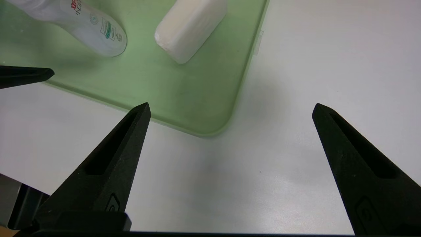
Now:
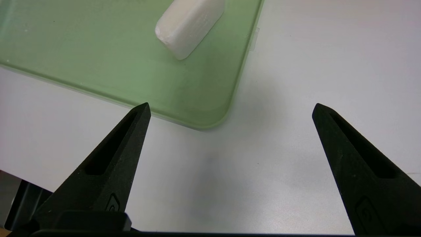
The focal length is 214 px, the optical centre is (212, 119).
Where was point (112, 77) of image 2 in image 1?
[112, 81]
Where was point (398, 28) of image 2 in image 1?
[410, 31]
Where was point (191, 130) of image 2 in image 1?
[193, 137]
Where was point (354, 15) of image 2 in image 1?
[363, 17]
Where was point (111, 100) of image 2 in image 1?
[111, 105]
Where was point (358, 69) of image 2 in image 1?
[366, 75]
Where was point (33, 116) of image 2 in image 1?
[32, 121]
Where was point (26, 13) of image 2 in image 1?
[22, 13]
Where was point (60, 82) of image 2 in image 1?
[59, 86]
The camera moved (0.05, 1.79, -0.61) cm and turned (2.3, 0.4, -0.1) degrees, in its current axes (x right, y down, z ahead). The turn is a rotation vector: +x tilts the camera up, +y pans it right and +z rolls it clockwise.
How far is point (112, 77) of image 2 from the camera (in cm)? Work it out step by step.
Same point in image 1: (112, 81)
Lens distortion: small
Corrected for the turn = (112, 81) rotated by (-2.3, -0.4, 0.1) degrees = (111, 90)
Disparity in y = 90 - 77 = 13 px
Pixels from centre = 90 - 119 = -29 px
Depth = (focal length × move down - pixels from centre × move ahead) / disparity = (214 × 1.79 - (-29) × (-0.61)) / 13 = (383.06 - 17.69) / 13 = 365.37 / 13 = 28.1 cm
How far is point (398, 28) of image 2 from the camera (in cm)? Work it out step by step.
Same point in image 1: (410, 31)
Lens distortion: small
Corrected for the turn = (410, 31) rotated by (-2.3, -0.4, 0.1) degrees = (404, 42)
Disparity in y = 42 - 28 = 14 px
Pixels from centre = 42 - 119 = -77 px
Depth = (focal length × move down - pixels from centre × move ahead) / disparity = (214 × 1.79 - (-77) × (-0.61)) / 14 = (383.06 - 46.97) / 14 = 336.09 / 14 = 24.0 cm
